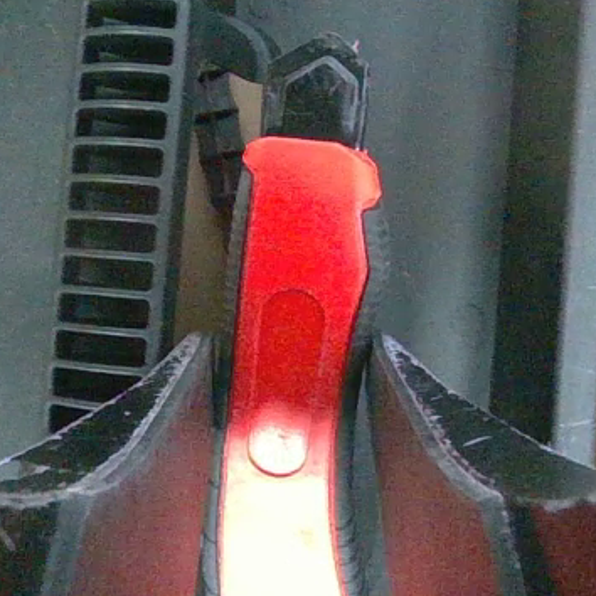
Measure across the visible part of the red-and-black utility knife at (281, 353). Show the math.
Actual span ≈ 2.7 cm
Edges: (225, 350), (363, 358)
Apparent span = √((363 − 225)² + (358 − 350)²) = 138 px
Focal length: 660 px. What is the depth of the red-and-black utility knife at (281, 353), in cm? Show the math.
Distance = focal length × actual span ÷ apparent span = 660 × 2.7 ÷ 138 = 12.9 cm
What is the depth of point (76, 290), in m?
0.143
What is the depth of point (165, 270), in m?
0.142
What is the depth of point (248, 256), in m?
0.131
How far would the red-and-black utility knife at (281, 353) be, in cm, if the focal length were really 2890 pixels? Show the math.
Distance = focal length × actual span ÷ apparent span = 2890 × 2.7 ÷ 138 = 56.5 cm
